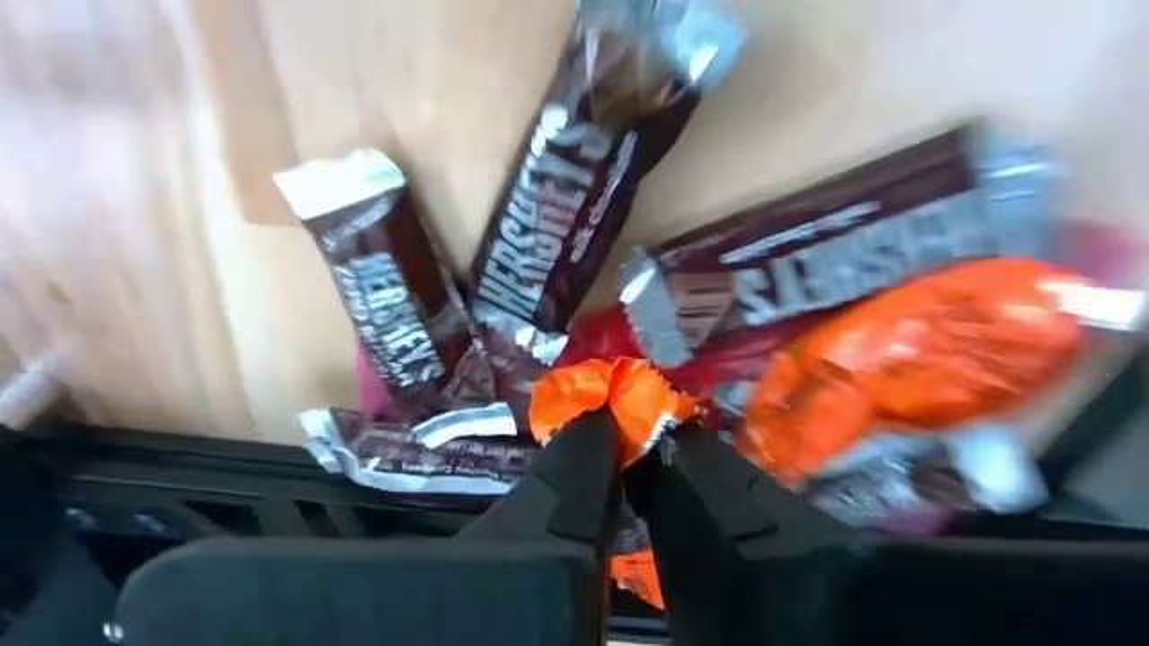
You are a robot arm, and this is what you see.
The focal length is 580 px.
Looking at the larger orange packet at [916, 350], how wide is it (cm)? 3.1 centimeters
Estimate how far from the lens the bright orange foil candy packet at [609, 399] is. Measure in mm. 101 millimeters
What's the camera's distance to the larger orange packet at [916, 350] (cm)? 12.2 centimeters
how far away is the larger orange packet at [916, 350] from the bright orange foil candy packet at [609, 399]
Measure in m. 0.070 meters
